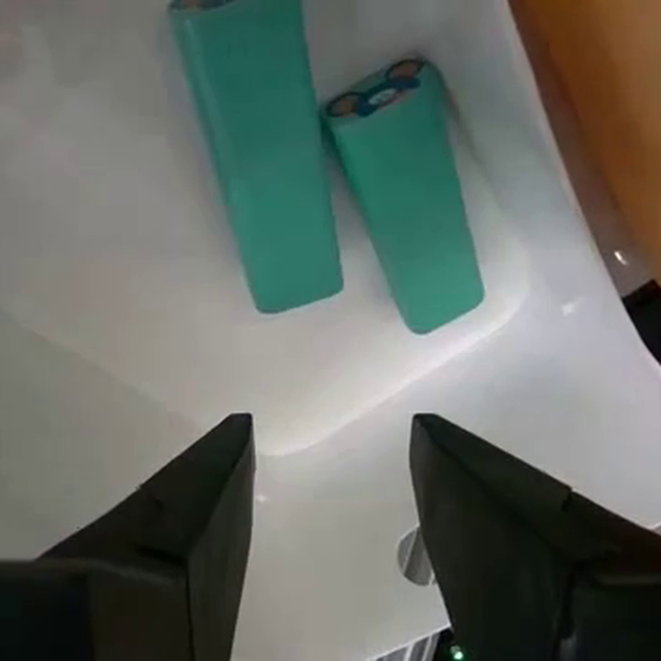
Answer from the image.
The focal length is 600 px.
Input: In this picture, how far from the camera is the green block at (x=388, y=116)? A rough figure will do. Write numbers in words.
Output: fourteen centimetres
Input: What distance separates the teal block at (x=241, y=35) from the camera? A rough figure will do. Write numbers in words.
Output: twelve centimetres
